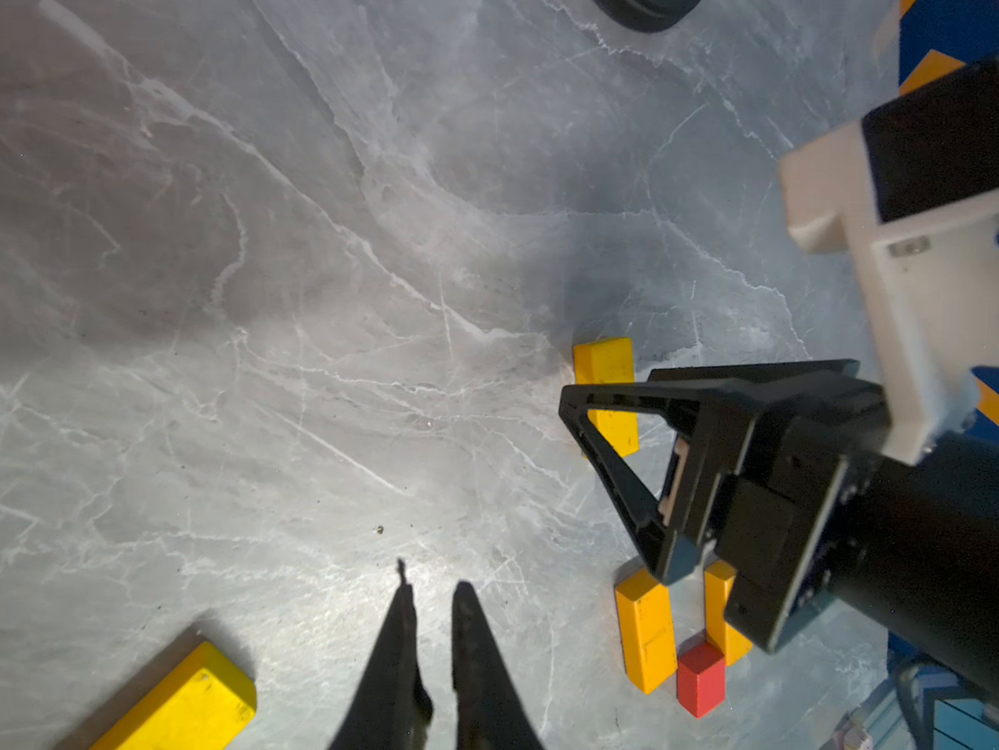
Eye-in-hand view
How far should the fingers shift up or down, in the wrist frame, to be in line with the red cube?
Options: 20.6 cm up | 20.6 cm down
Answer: 20.6 cm down
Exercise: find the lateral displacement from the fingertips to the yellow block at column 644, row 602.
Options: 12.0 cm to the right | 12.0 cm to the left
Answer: 12.0 cm to the right
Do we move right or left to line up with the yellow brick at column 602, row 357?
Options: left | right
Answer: right
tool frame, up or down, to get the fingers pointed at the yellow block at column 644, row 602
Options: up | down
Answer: down
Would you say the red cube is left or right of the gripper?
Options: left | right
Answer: right
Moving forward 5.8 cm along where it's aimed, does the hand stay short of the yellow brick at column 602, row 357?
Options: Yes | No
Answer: Yes
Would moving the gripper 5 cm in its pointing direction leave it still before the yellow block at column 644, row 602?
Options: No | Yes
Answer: Yes
